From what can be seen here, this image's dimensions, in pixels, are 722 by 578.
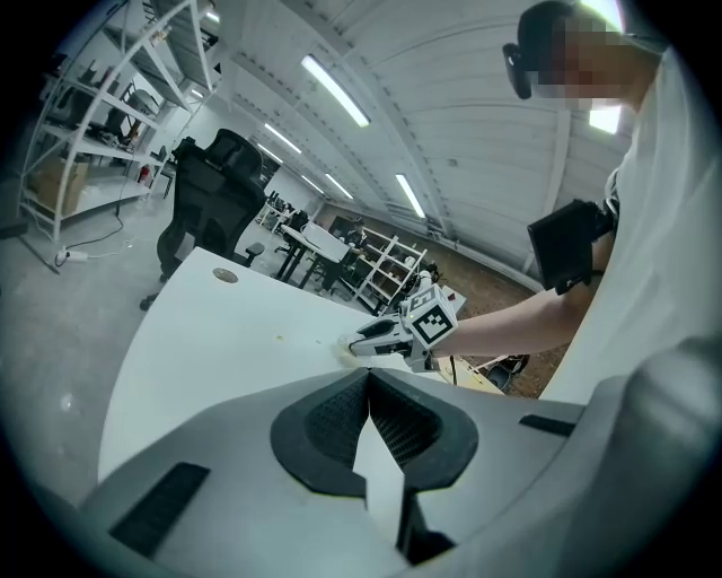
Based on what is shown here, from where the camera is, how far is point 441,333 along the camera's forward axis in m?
0.256

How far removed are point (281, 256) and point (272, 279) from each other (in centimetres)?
355.3

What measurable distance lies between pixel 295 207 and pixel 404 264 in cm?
415.8

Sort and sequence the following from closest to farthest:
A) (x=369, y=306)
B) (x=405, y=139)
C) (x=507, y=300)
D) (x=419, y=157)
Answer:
(x=405, y=139) → (x=419, y=157) → (x=507, y=300) → (x=369, y=306)

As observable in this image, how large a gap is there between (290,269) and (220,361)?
223.3 cm

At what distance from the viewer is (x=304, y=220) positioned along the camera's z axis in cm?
364.4

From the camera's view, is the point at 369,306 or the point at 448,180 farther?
the point at 369,306

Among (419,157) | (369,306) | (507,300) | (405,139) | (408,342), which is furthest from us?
(369,306)

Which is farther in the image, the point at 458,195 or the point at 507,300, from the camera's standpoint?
the point at 507,300

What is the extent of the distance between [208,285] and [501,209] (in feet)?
10.883

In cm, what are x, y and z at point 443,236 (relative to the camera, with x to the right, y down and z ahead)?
(198.0, -125.7, 395.2)

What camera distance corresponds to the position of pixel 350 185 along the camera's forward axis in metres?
4.911

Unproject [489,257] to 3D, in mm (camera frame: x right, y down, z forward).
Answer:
(2680, -620, 3180)

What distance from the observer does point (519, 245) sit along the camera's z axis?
245.4cm

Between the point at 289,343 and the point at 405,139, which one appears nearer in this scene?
the point at 289,343

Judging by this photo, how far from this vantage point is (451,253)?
390.5 centimetres

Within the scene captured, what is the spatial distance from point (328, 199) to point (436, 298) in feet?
20.316

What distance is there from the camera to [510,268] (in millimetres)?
2841

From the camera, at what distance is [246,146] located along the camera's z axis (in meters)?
0.500

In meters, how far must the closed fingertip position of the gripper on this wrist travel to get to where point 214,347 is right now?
0.212

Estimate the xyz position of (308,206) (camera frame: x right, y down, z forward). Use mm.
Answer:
(-1928, -2776, 5384)

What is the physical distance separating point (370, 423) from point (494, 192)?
3009 mm

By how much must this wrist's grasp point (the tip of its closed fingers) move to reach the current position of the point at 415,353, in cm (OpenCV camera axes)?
(8.0, 6.2, 16.6)

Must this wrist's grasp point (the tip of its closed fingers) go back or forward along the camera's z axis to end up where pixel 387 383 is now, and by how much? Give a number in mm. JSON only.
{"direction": "back", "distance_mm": 22}

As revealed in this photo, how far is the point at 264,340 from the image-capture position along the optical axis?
248mm

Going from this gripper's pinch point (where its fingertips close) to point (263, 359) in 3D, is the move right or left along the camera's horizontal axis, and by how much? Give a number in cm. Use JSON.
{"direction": "left", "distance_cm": 15.4}

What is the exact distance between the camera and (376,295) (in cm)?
423.0
